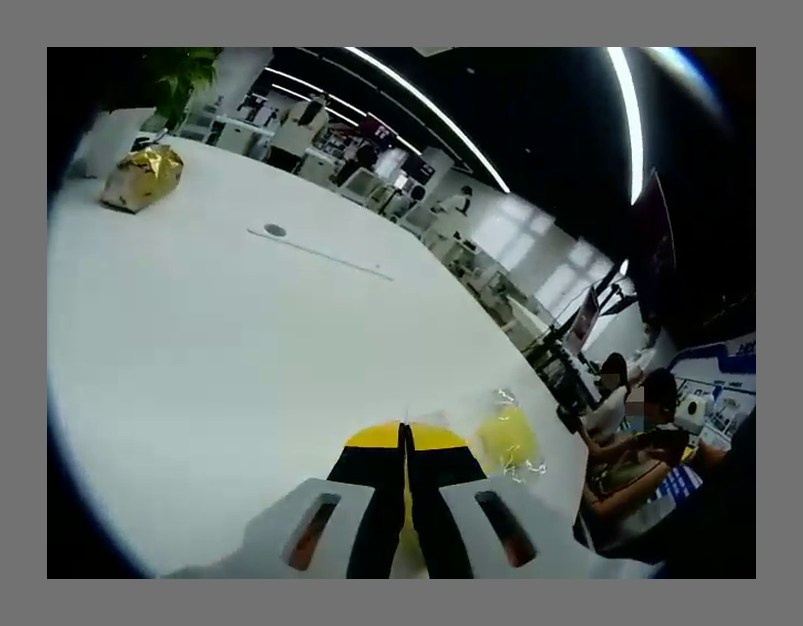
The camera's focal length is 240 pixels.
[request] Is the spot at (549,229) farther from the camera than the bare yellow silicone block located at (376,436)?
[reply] yes
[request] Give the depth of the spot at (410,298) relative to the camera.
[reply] roughly 45.0 cm
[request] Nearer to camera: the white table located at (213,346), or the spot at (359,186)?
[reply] the white table located at (213,346)
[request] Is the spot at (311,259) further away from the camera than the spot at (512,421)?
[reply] yes
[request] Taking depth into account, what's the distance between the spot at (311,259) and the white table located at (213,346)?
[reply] roughly 22.1 cm
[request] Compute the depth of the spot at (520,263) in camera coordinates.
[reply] roughly 447.3 cm
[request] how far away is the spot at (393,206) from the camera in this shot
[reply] roughly 337.0 cm
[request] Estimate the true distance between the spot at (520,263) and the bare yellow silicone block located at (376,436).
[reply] roughly 513.5 cm
